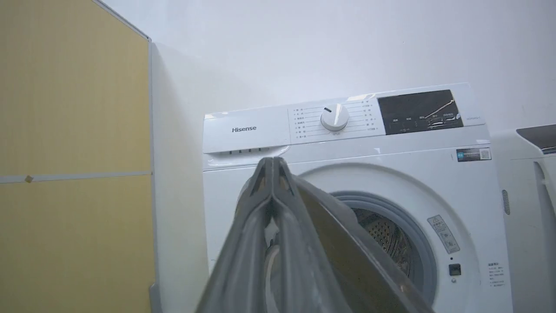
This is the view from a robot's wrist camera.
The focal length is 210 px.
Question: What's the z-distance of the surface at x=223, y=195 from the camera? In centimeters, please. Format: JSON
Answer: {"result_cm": 45.6}

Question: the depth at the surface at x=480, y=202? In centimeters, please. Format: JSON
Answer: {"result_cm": 38.2}

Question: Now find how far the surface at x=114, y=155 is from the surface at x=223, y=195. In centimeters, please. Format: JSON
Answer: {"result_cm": 67.4}

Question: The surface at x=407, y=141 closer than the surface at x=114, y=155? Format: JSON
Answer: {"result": true}

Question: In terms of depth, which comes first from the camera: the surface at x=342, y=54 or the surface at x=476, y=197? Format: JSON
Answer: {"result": "surface at x=476, y=197"}

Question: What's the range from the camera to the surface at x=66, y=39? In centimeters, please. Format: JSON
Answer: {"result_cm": 68.8}

